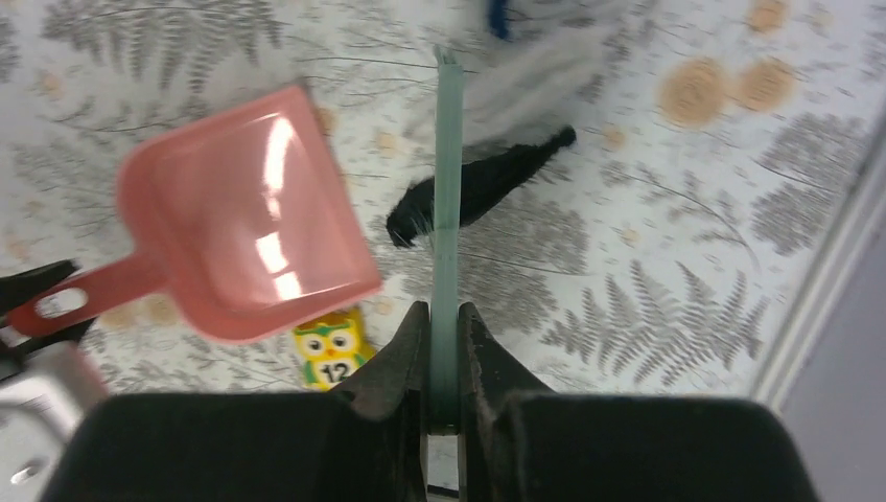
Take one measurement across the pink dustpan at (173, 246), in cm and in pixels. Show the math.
Real span: about 12.5 cm
Edge pixels: (136, 148), (208, 336)
Span in pixels = sqrt((208 - 136)^2 + (336 - 148)^2) = 201 px
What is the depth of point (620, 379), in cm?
34.1
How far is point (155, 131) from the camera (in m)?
0.303
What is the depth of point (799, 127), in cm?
27.4
